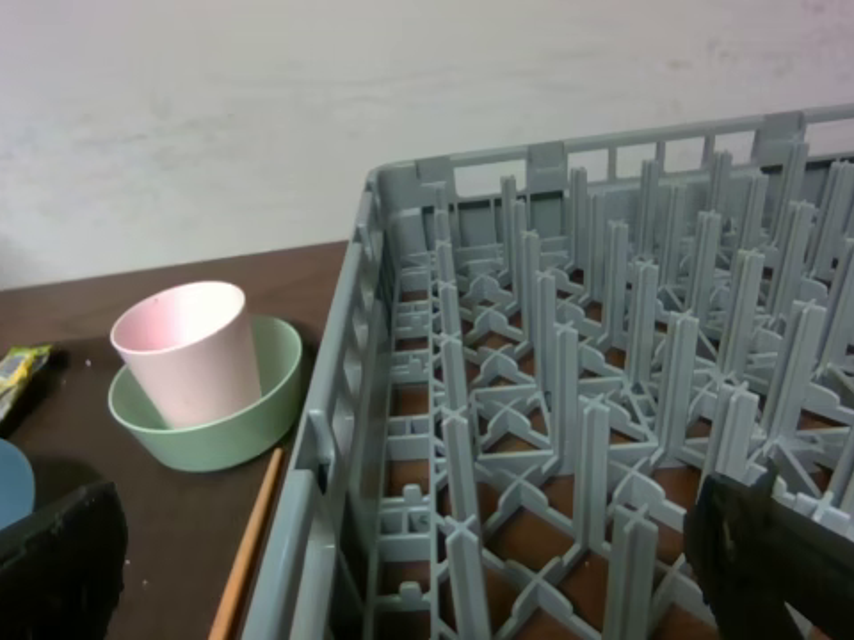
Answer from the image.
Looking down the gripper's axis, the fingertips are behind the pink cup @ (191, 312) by 249mm.
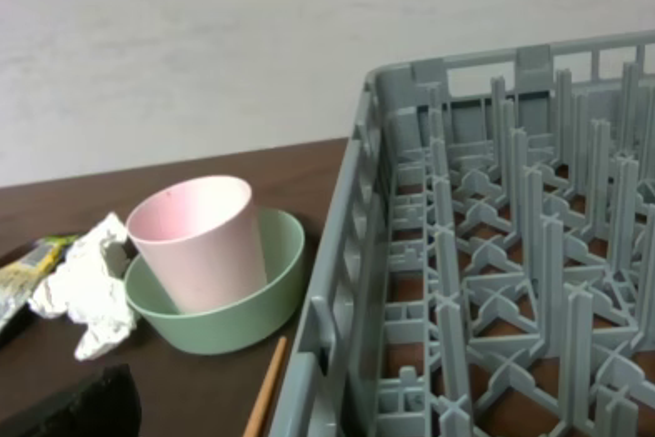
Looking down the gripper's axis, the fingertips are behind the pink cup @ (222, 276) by 199mm.
